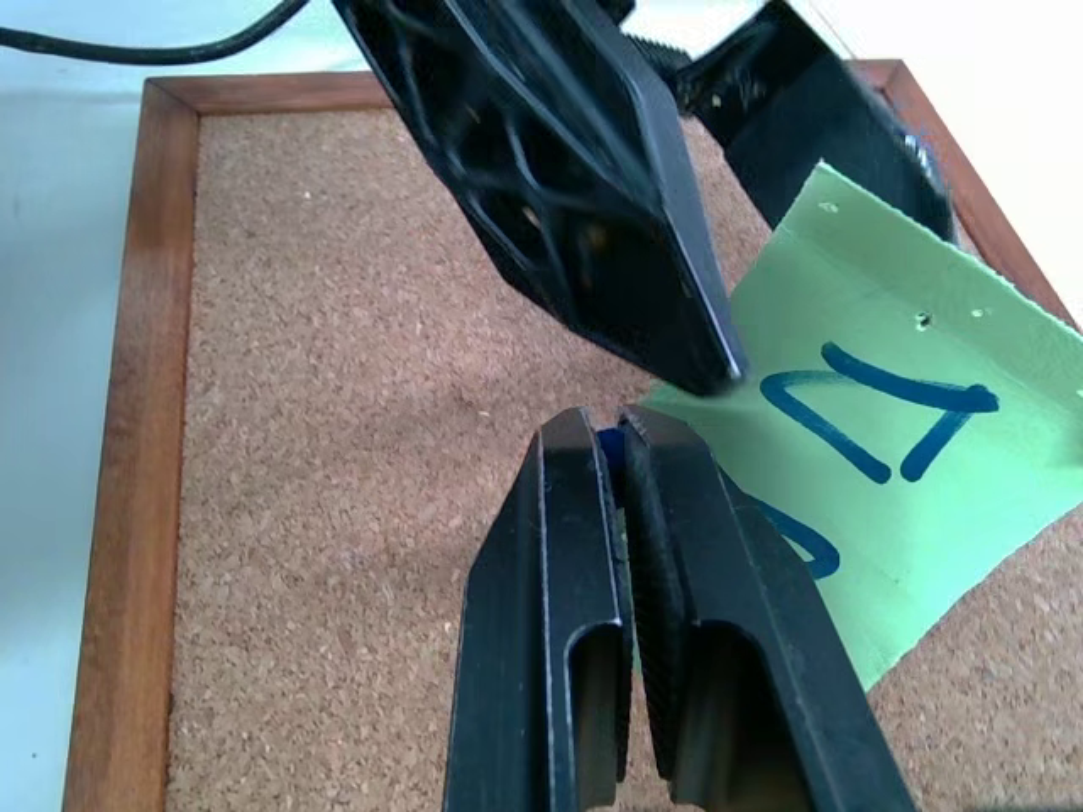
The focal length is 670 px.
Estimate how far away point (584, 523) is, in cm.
6.9
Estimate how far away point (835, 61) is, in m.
0.126
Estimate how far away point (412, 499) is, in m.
0.169
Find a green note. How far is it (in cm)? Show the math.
Location: (904, 423)
Edges: (757, 266), (1009, 553)
Size in the image = √((1009 - 757)² + (553 - 266)²) = 382 px
Physical size ≈ 5.3 cm
Distance = focal length × physical size / size in the image = 670 × 5.3 / 382 = 9.3 cm
